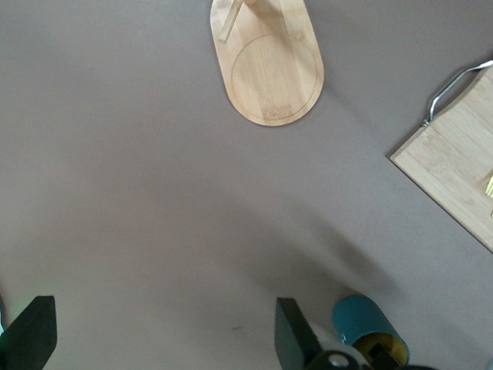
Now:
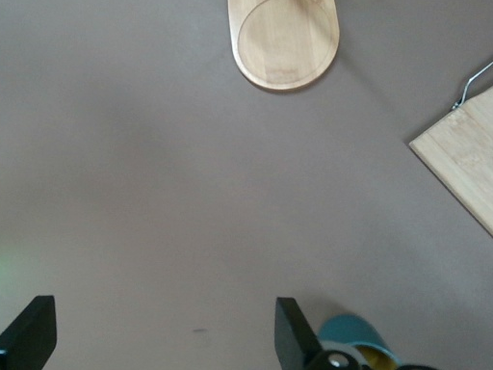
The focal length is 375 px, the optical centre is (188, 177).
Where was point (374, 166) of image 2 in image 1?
[363, 179]
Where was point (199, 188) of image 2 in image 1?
[217, 218]
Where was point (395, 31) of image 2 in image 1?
[371, 58]
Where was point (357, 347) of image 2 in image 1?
[366, 325]
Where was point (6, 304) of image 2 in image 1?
[63, 340]
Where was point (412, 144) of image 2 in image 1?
[393, 158]
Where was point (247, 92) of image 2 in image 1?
[246, 128]
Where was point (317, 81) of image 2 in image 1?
[308, 113]
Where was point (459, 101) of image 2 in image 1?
[428, 119]
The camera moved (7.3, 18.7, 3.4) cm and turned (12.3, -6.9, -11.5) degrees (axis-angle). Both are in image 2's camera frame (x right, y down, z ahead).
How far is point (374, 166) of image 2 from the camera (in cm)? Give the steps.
Match in image 1: (363, 179)
Lens distortion: small
Corrected for the turn = (363, 179) rotated by (-12.3, 6.9, 11.5) degrees = (416, 307)
Disparity in y = 307 - 166 = 141 px
Pixels from centre = 307 - 177 = 130 px
Depth = (focal length * move down - pixels from centre * move ahead) / disparity = (375 * 18.7 - 130 * 3.4) / 141 = (7012.5 - 442) / 141 = 6570.5 / 141 = 46.6 cm
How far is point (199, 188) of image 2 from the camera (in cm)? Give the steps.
Match in image 1: (217, 218)
Lens distortion: small
Corrected for the turn = (217, 218) rotated by (-12.3, 6.9, 11.5) degrees = (248, 314)
Disparity in y = 314 - 188 = 126 px
Pixels from centre = 314 - 177 = 137 px
Depth = (focal length * move down - pixels from centre * move ahead) / disparity = (375 * 18.7 - 137 * 3.4) / 126 = (7012.5 - 465.8) / 126 = 6546.7 / 126 = 52.0 cm
